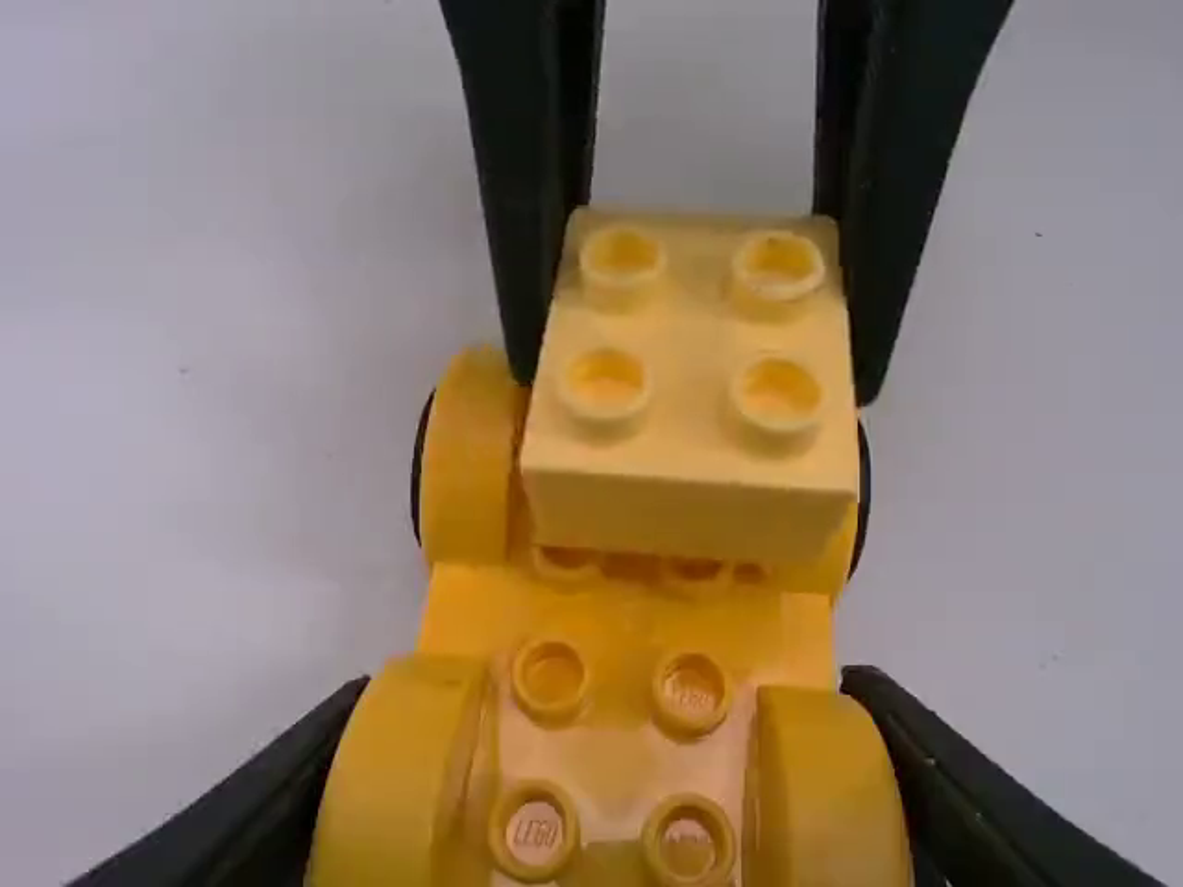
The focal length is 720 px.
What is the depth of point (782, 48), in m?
0.205
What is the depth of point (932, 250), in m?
0.159
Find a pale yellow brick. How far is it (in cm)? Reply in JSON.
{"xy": [694, 340], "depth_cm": 7.7}
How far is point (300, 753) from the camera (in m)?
0.073
